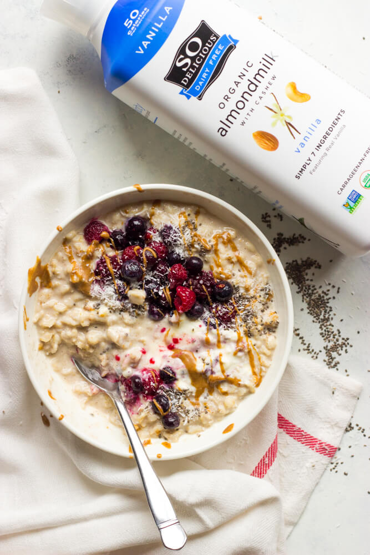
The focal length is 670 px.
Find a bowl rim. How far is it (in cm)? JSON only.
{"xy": [284, 289], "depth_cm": 45.4}
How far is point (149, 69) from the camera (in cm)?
42.8
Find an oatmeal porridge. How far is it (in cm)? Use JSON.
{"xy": [157, 314], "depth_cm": 45.5}
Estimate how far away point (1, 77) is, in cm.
48.6
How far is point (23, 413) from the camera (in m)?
0.490
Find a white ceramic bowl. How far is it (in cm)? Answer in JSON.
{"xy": [116, 435], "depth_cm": 46.7}
